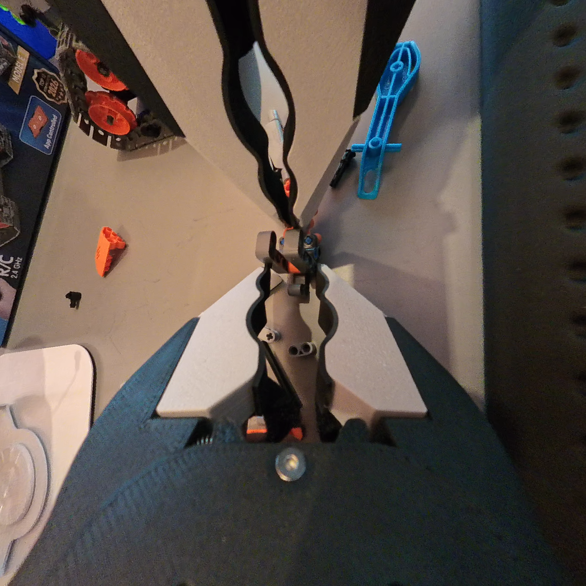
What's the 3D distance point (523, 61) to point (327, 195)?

108 millimetres.

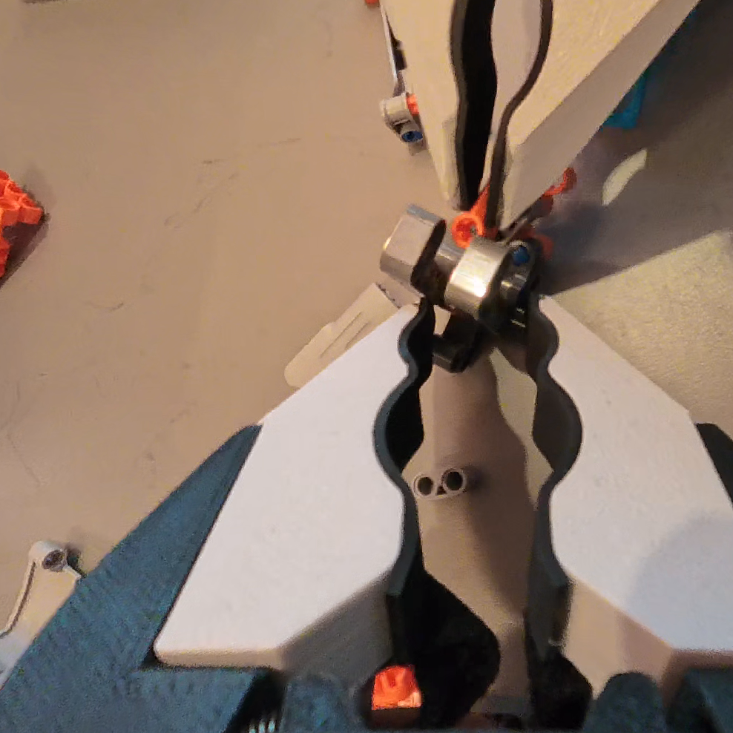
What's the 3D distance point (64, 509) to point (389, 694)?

138 millimetres.

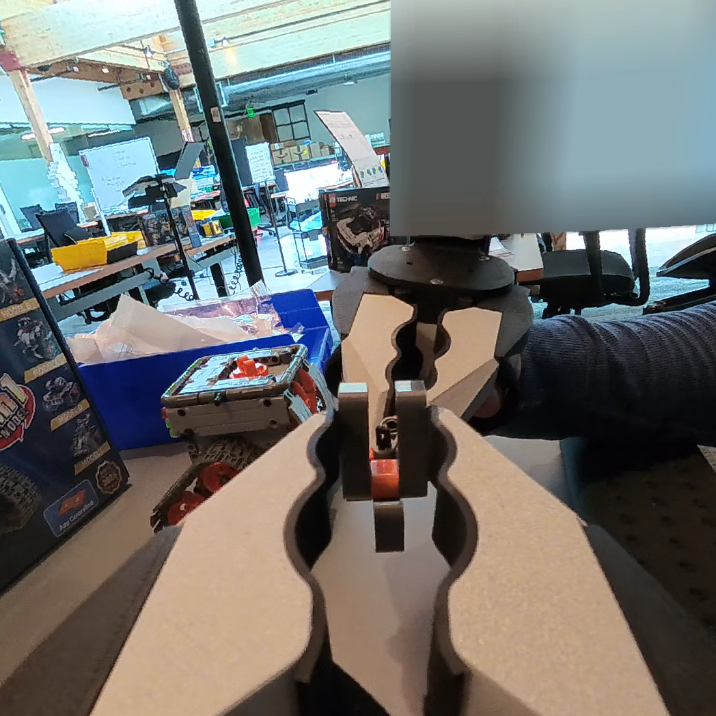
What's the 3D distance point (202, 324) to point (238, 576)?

542 millimetres.

